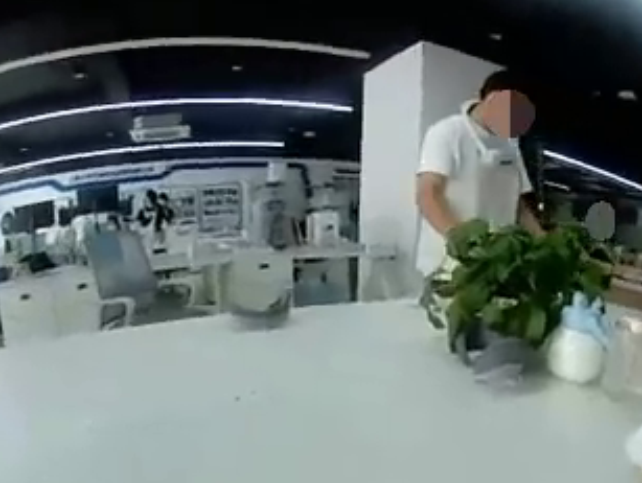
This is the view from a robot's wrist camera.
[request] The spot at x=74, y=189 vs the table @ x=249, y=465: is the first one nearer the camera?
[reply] no
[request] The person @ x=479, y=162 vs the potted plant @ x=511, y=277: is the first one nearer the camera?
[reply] no
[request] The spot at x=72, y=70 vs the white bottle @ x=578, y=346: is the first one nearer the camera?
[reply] no
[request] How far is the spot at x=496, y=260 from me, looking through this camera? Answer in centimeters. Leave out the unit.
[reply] 74.7
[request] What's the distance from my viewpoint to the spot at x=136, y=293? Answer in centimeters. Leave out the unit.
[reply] 220.9
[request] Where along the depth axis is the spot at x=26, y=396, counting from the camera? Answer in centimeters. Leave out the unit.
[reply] 64.1
